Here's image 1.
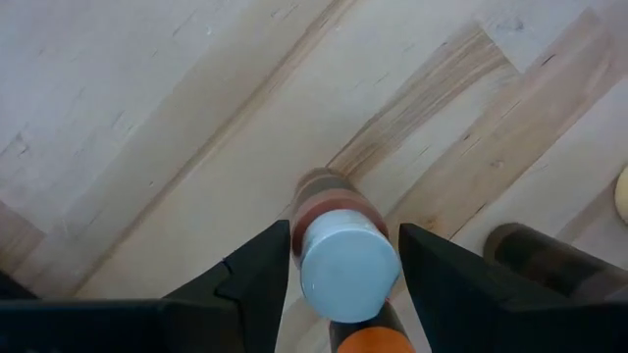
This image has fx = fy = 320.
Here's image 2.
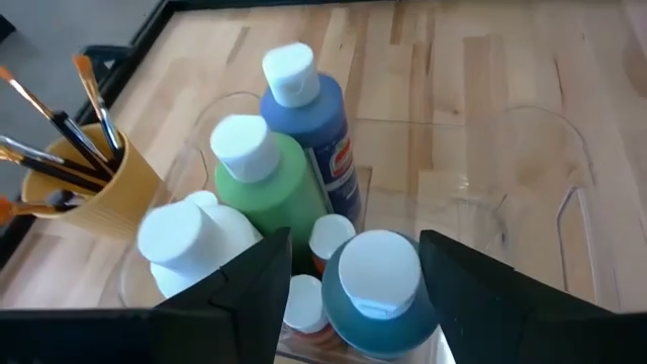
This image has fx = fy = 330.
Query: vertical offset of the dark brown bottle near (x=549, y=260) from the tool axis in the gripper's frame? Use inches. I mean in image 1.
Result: Down 1.2 inches.
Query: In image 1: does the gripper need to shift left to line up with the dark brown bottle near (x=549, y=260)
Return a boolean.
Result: False
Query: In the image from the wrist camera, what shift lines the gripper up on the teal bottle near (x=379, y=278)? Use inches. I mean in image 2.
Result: Right 0.3 inches, down 0.4 inches.
